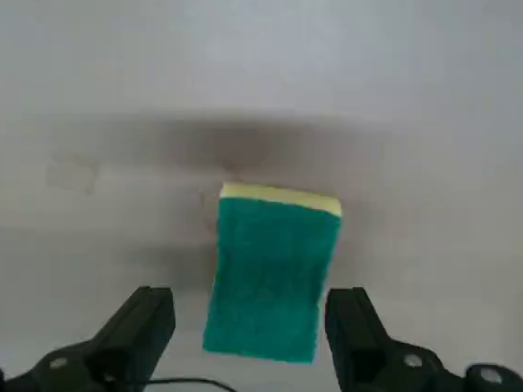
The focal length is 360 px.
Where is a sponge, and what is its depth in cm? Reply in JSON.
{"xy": [278, 234], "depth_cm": 19.1}
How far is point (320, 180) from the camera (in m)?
0.22
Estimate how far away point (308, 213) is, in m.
0.19
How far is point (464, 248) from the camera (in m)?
0.23
